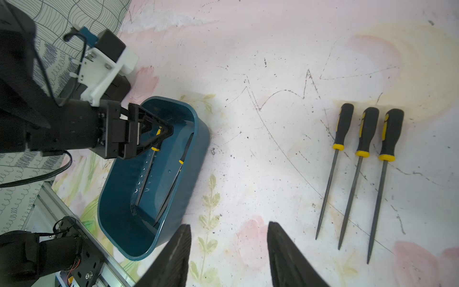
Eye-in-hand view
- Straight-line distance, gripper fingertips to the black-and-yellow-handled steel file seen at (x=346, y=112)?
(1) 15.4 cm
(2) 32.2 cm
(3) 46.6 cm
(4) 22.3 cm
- 4
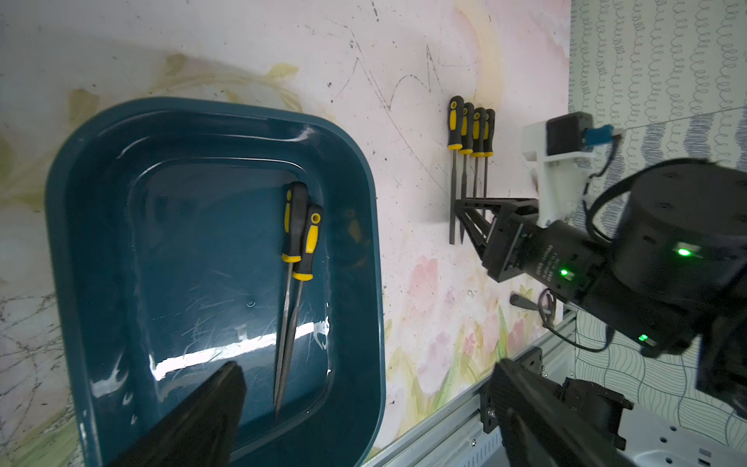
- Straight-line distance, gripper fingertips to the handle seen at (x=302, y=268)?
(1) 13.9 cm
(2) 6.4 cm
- 1
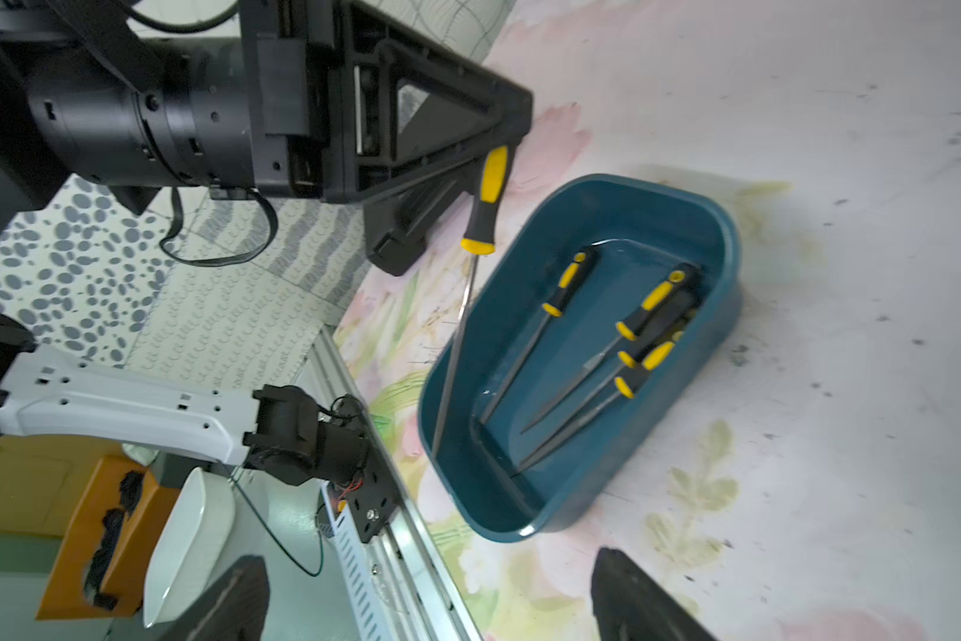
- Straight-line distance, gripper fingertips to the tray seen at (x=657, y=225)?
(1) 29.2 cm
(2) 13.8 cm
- 1
